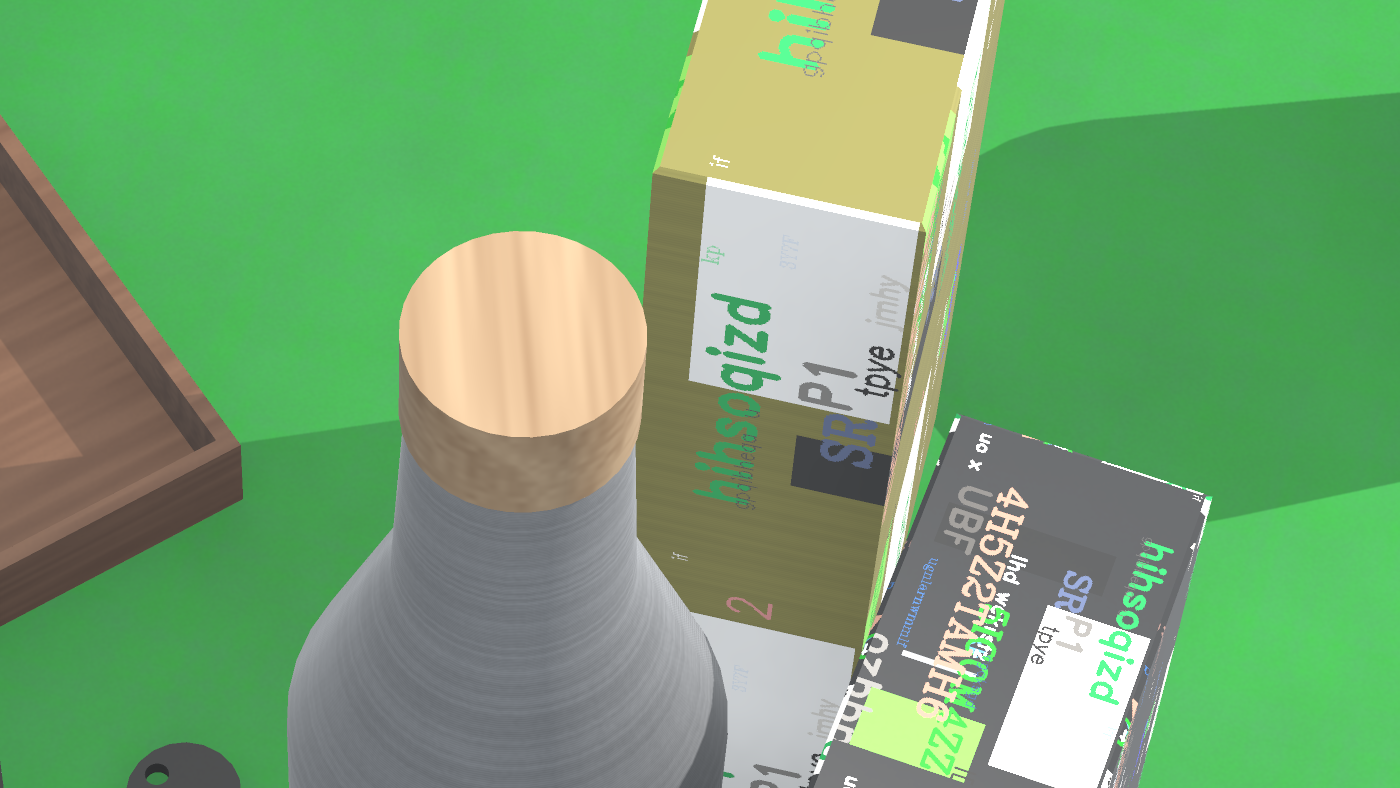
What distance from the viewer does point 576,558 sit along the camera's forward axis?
63.6cm

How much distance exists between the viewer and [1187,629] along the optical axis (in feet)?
2.849

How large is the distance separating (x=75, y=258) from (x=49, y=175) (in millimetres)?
30

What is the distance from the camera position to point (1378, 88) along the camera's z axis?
934 millimetres

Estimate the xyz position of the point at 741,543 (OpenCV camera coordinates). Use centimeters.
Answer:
(0.6, 2.3, 77.2)

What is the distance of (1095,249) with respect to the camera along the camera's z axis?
91.1 cm

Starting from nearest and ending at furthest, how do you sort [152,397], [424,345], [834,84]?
[424,345] < [834,84] < [152,397]

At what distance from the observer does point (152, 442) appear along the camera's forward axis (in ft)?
2.870

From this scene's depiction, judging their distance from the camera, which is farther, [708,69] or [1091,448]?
[1091,448]

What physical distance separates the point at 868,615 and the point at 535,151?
0.532 ft

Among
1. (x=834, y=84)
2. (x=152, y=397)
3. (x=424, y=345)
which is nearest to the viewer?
(x=424, y=345)

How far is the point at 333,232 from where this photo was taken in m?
0.904

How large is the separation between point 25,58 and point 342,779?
279 mm

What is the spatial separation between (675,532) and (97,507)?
0.123 metres

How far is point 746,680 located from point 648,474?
0.057 m

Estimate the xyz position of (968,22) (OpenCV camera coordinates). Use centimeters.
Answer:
(3.8, -5.2, 71.4)

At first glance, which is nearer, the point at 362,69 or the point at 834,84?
the point at 834,84

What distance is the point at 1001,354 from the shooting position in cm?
89.7

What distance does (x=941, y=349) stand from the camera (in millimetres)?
845

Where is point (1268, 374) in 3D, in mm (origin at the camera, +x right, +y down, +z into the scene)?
(100, -3, 898)

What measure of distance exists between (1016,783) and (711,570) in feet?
0.408

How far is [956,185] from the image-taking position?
0.761 metres
